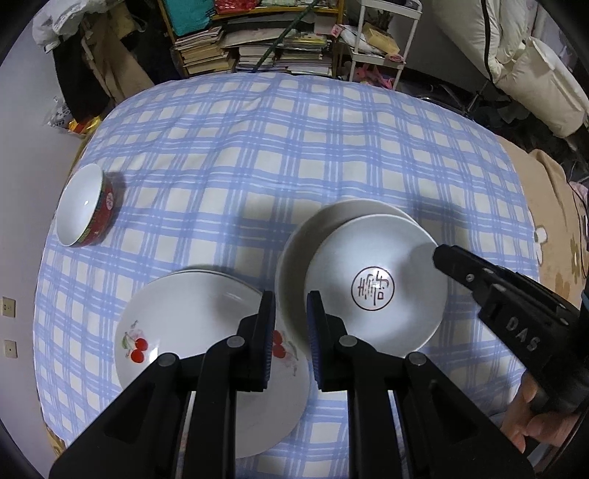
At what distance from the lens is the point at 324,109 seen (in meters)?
0.287

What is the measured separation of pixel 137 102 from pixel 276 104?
1.029 ft

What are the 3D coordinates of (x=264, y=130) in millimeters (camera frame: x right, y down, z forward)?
(-34, -139, 266)

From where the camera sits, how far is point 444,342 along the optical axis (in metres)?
0.189

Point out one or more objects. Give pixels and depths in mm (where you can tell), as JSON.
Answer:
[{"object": "checked cloth", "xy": [295, 147], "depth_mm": 262}, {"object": "wider dish", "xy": [306, 236], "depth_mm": 160}, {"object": "plate", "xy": [191, 317], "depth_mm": 191}, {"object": "red bowl", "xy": [83, 206]}]

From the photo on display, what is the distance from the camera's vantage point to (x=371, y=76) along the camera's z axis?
80.9 cm

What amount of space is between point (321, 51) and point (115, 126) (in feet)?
2.791

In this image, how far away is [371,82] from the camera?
0.776 m

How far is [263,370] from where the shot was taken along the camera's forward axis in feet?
0.230

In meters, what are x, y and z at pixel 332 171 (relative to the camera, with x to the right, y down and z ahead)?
(0.047, -0.078, 0.250)

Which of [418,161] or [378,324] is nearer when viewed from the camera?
[378,324]

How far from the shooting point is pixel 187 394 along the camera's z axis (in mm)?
64

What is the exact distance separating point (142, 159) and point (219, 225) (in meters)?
0.178

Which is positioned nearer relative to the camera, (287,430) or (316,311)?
(316,311)

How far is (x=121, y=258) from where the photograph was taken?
0.715 feet

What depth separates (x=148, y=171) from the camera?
256 millimetres

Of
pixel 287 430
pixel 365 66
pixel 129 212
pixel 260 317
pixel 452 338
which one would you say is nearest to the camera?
pixel 260 317

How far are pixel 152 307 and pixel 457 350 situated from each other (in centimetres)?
32.4
